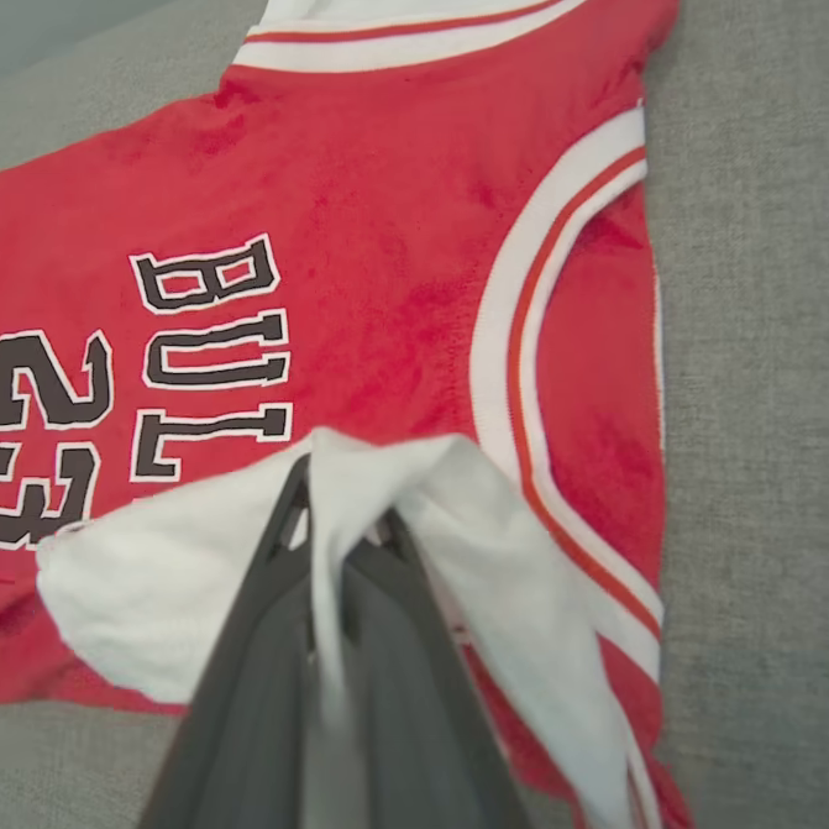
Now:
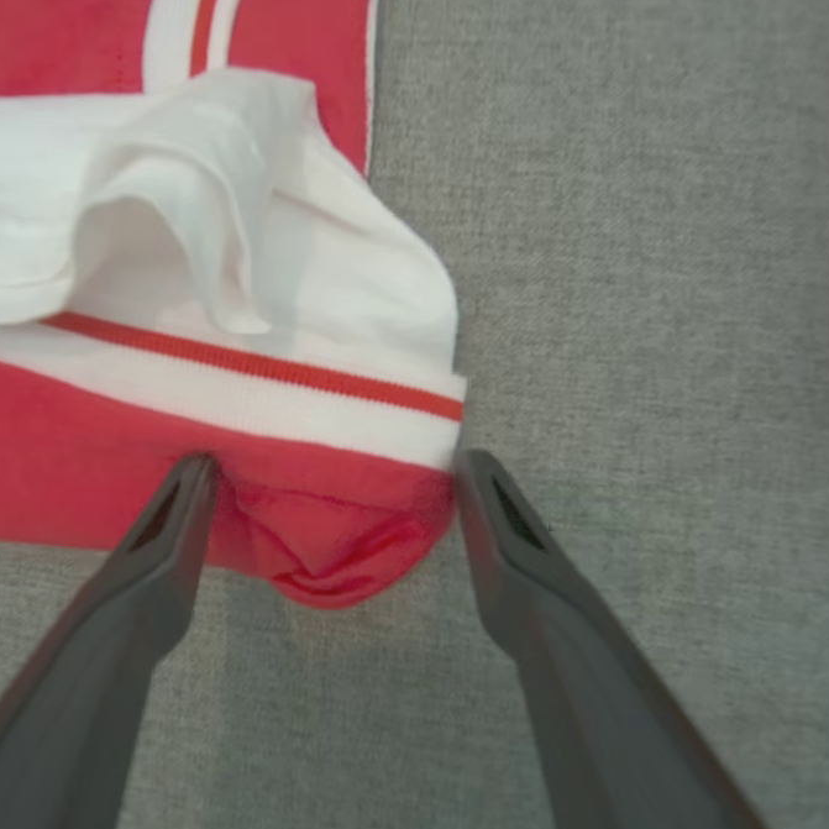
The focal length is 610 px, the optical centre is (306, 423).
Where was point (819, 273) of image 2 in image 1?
out of view
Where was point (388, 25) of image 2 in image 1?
[669, 327]
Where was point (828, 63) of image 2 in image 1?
out of view
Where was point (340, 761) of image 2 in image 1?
out of view
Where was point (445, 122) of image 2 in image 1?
[732, 406]
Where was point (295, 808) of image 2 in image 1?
out of view
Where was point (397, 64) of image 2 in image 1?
[681, 359]
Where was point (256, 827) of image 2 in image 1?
out of view
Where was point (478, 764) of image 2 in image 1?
out of view
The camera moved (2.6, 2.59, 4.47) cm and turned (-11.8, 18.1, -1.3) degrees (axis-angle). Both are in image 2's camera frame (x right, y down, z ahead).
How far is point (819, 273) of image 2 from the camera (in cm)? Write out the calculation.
In image 1: out of view, so can't triangulate
Estimated depth ≈ 11.0 cm
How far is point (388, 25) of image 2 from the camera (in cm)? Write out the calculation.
In image 1: (669, 327)
Lens distortion: small
Without the rotation = (669, 327) rotated by (11.8, -18.1, 1.3) degrees = (457, 218)
Parallax in y = 218 - 25 = 193 px
Pixels from centre = 218 - 423 = -205 px
Depth = (focal length · move down - pixels from centre · move ahead) / parallax = (610 · 2.59 - (-205) · 4.47) / 193 = (1579.9 - (-916.35)) / 193 = 2496.25 / 193 = 12.9 cm
